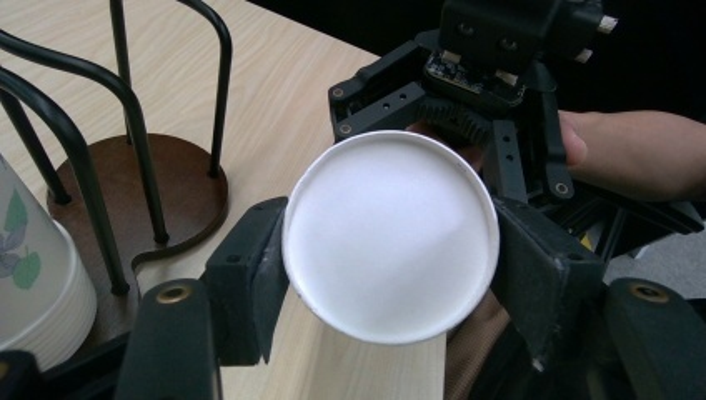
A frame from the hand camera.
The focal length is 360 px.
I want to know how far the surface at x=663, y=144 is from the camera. Approx. 0.324 m.
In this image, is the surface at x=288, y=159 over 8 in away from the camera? Yep.
